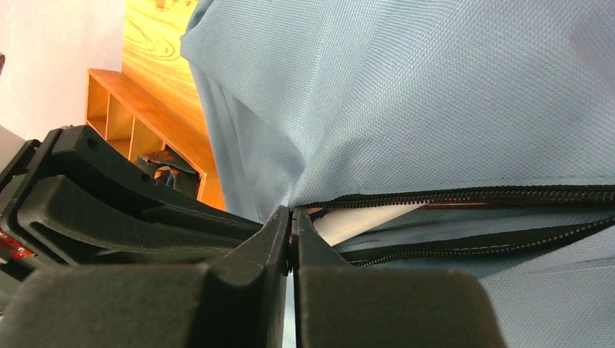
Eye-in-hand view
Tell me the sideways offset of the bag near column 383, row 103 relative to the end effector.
Roughly 3.7 centimetres to the right for the bag near column 383, row 103.
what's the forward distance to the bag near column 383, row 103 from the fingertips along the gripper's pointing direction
1.9 centimetres ahead.
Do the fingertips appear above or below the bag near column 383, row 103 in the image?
In the image, the fingertips are below the bag near column 383, row 103.
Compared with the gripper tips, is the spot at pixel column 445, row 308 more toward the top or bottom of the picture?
The spot at pixel column 445, row 308 is closer to the bottom edge than the gripper tips.
